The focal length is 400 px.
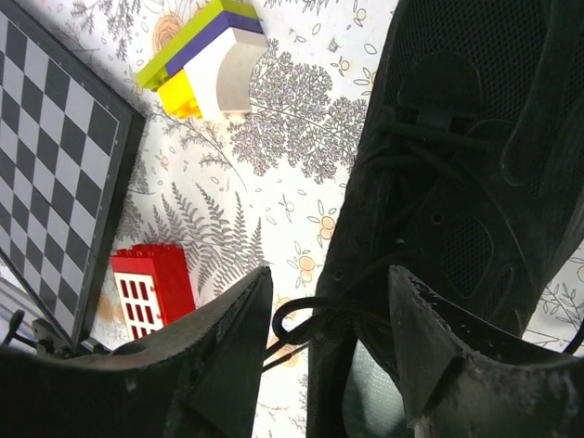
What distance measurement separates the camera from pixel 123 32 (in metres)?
0.35

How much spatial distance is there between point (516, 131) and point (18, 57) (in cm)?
45.6

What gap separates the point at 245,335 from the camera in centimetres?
10.3

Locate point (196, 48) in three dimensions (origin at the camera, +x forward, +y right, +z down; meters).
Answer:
(0.260, -0.059, -0.107)

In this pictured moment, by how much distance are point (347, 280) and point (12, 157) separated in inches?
18.17

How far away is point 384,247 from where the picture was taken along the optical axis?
0.15 m

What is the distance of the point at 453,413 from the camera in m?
0.07

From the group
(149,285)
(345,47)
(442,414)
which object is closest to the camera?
(442,414)

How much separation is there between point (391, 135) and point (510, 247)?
60 mm

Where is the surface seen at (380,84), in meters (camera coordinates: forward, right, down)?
(0.157, 0.035, -0.053)

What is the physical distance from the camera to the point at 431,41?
14.4 cm

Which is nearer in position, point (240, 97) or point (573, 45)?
point (573, 45)

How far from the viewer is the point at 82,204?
0.41 meters

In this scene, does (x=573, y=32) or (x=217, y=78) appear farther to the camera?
(x=217, y=78)

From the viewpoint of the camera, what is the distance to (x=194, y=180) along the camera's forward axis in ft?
1.10

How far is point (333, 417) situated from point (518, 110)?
170 mm

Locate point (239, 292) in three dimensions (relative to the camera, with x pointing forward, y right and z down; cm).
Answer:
(11.5, -1.5, 2.1)

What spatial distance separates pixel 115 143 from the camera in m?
0.35

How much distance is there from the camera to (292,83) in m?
0.26

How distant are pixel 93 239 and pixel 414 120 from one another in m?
0.36

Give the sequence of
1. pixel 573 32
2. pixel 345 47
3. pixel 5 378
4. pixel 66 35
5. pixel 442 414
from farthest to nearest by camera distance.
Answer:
pixel 66 35, pixel 345 47, pixel 573 32, pixel 442 414, pixel 5 378

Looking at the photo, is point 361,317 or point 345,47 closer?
point 361,317

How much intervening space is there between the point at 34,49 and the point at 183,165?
191 mm
